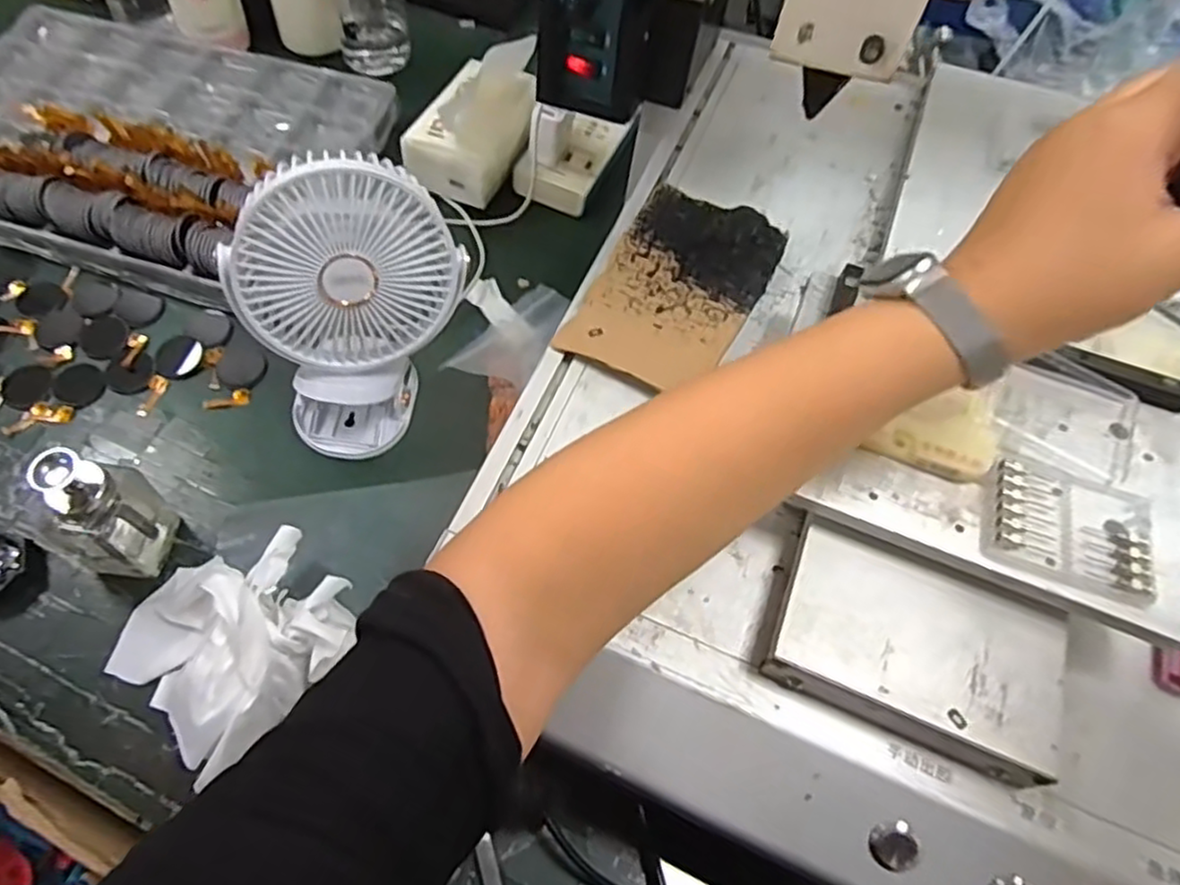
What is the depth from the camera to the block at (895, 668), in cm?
33.6
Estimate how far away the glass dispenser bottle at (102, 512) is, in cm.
47.7
